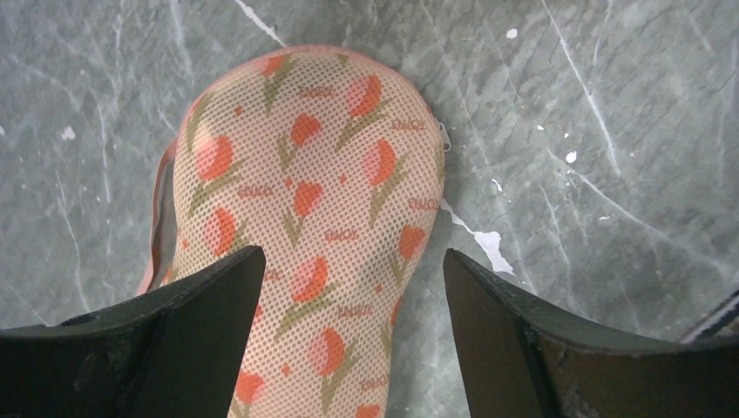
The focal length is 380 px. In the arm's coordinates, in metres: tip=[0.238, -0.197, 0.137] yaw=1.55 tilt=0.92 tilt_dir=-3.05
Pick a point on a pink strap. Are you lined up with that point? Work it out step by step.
Pink strap: pixel (155, 232)
Going straight down, the gripper lands at: (378, 243)
Gap right in the picture: about -0.189 m
Gap up in the picture: about 0.002 m
Picture right, in the arm's axes = (cos(yaw), sin(yaw)) = (cos(1.55), sin(1.55)) = (0.021, 1.000)
Picture up, in the arm's axes = (-sin(yaw), cos(yaw)) = (-1.000, 0.021)
Move = gap right * picture right + gap up * picture up = -0.189 * (0.021, 1.000) + 0.002 * (-1.000, 0.021) = (-0.006, -0.189) m
Goal = tip + move = (0.238, -0.197) + (-0.006, -0.189) = (0.232, -0.386) m
Distance to move = sqrt((-0.006)^2 + (-0.189)^2) = 0.189 m
Lined up (within 0.02 m)? 0.189 >= 0.02, so no
